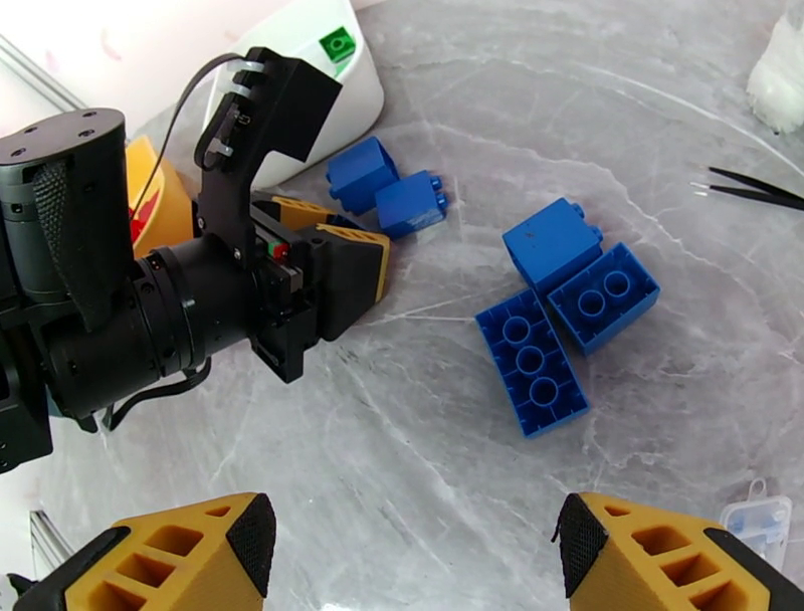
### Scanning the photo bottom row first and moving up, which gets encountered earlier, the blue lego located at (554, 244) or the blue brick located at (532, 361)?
the blue brick

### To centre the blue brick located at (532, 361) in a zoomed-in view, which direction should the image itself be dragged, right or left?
left

